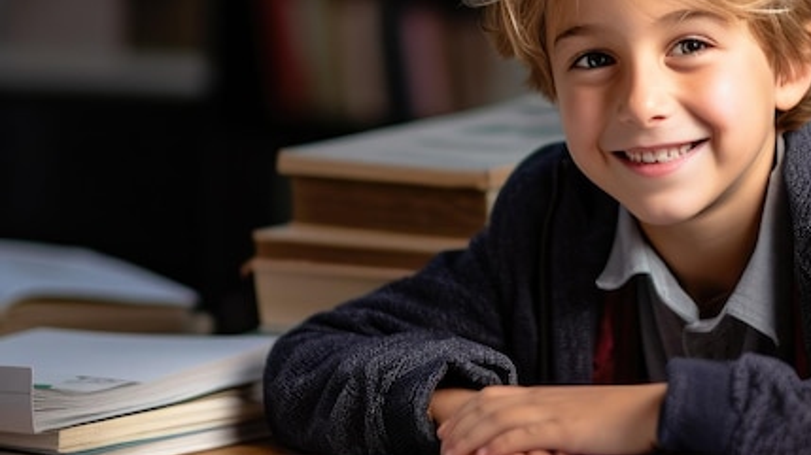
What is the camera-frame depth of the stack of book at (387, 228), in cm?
242.6
